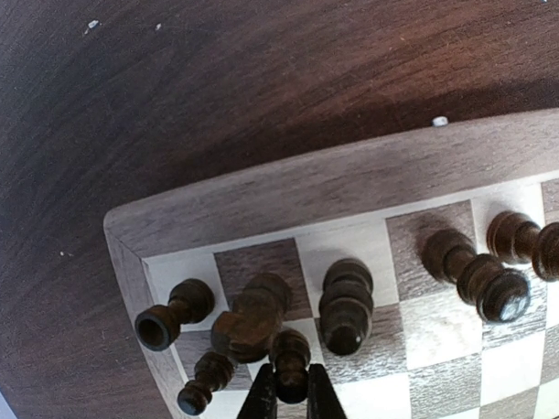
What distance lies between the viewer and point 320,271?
102 millimetres

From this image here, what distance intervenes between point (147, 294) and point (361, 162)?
0.098 m

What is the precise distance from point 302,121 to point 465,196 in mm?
70

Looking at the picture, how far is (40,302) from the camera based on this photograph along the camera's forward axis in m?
0.171

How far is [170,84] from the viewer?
0.134m

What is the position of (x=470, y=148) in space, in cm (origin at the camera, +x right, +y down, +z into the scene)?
(6.3, -2.1, 8.8)

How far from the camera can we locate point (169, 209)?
112mm

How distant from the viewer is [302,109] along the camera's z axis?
0.402ft

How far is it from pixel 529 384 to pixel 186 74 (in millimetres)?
210

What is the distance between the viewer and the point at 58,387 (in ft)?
0.595

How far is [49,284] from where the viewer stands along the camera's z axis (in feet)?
0.545

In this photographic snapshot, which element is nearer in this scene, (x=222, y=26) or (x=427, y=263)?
(x=427, y=263)

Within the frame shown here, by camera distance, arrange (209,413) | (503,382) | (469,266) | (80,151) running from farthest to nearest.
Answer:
(80,151), (209,413), (503,382), (469,266)

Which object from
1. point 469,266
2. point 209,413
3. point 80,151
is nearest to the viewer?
point 469,266

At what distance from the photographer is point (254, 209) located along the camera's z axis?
10.5 centimetres

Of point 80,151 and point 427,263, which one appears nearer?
point 427,263

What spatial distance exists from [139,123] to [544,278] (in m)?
0.171

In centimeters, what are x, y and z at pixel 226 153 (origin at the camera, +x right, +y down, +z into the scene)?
(-2.3, -2.4, 13.1)

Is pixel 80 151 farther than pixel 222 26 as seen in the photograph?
Yes

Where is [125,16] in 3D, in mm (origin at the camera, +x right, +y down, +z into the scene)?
(-87, -109, 137)

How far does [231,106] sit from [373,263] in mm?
87

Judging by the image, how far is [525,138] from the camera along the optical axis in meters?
0.083

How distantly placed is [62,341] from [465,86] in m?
0.284
